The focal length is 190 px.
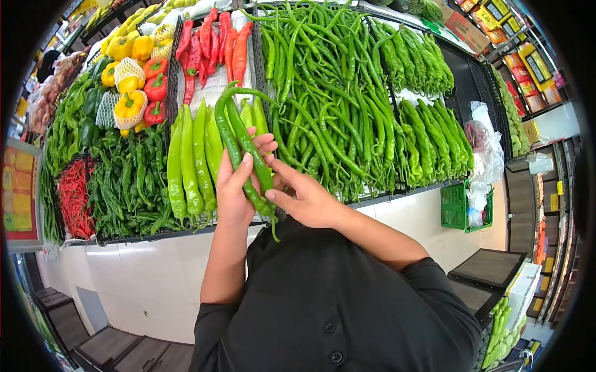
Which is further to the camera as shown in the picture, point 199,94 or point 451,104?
point 451,104

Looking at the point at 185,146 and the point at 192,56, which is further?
the point at 192,56

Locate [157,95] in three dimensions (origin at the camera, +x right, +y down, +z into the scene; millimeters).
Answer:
(-405, -284, 400)

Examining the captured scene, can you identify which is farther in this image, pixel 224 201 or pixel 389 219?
pixel 389 219

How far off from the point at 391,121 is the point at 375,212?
1.187 metres

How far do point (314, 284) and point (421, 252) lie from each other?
0.234 meters

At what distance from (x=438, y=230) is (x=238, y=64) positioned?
7.149ft

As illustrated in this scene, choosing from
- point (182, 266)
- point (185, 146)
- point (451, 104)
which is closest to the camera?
point (185, 146)

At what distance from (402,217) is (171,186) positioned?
176.7 centimetres

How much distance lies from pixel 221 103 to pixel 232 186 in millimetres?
127

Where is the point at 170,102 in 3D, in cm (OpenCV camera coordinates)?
(-37.3, -26.6, 43.5)

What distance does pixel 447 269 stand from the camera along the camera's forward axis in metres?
1.662

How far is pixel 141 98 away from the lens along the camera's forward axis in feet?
1.173

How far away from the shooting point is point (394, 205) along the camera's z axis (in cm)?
153.3

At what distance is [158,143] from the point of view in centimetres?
38.8

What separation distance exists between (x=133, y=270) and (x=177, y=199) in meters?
1.722

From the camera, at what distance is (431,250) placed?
1.679 meters

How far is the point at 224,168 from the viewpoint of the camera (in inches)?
10.40

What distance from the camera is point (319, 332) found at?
0.156 m

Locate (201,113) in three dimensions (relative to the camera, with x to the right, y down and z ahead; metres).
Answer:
(-0.226, -0.187, 0.391)

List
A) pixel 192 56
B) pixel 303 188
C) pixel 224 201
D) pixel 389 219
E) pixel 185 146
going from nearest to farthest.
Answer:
pixel 224 201
pixel 303 188
pixel 185 146
pixel 192 56
pixel 389 219

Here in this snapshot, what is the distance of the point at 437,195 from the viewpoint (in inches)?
62.58

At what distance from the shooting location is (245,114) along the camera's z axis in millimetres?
433
